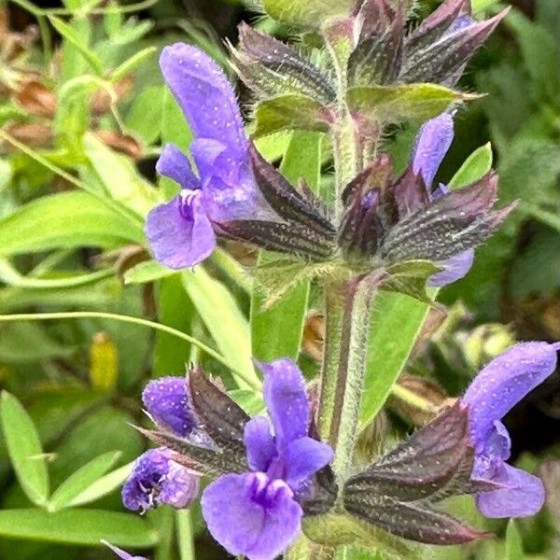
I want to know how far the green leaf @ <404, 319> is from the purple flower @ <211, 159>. 0.028 m
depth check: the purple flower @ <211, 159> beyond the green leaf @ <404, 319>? no
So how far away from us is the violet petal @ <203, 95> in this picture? 0.116 m
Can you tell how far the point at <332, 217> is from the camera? 0.115 m
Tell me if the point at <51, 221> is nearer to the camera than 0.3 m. yes
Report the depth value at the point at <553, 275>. 0.178 m
